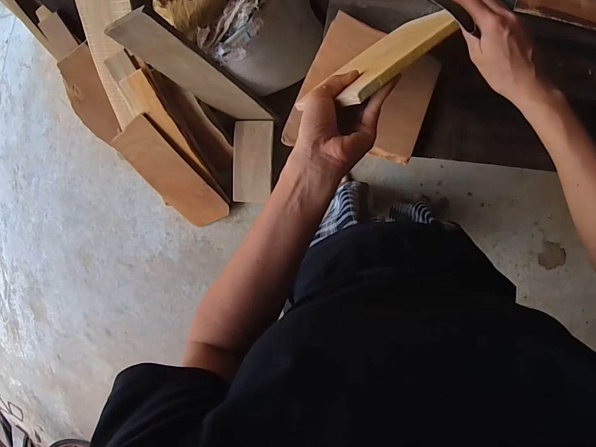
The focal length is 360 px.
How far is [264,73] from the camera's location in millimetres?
975

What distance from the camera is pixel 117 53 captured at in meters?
0.898

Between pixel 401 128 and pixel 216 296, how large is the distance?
0.363m

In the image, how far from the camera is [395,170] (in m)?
1.249

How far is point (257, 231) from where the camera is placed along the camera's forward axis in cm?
33.5

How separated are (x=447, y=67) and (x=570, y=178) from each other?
31.4cm

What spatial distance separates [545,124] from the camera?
27.0 centimetres

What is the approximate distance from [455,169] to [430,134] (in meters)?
0.768

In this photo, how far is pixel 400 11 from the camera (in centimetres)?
49.6

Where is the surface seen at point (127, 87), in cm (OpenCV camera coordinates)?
(-55.0, -38.6, 97.2)

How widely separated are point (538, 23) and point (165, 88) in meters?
0.997

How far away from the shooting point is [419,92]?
0.503m

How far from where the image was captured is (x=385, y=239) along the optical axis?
0.396m

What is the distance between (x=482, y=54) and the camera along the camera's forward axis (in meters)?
0.288

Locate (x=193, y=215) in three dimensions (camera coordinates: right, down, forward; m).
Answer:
(-0.393, -0.024, 1.310)

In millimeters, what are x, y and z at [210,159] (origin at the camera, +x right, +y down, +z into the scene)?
(-318, -216, 1242)
